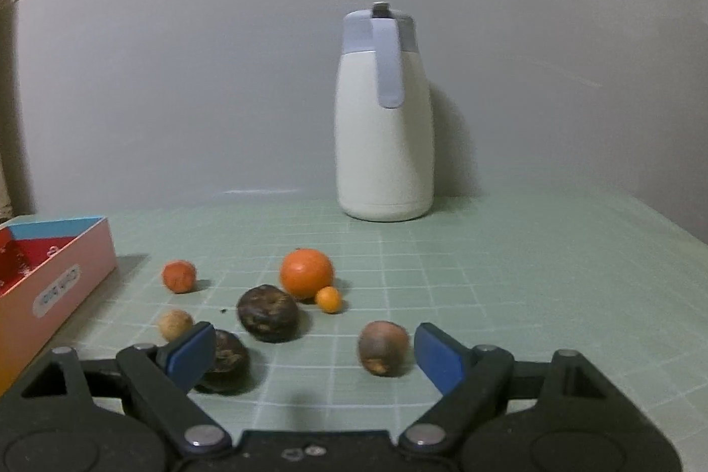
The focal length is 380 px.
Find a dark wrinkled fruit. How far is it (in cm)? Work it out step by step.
Location: (268, 311)
Edges: (237, 313), (298, 313)
Span in pixels = 298 - 237 = 61 px
Physical span ~ 4.2 cm
Depth = focal length * physical span / span in pixels = 380 * 4.2 / 61 = 26.2 cm
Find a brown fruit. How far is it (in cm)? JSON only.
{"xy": [382, 348], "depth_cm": 20.1}
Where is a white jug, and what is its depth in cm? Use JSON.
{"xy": [391, 77], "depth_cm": 36.3}
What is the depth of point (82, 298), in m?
0.303
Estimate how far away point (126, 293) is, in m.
0.323
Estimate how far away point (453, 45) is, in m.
0.491
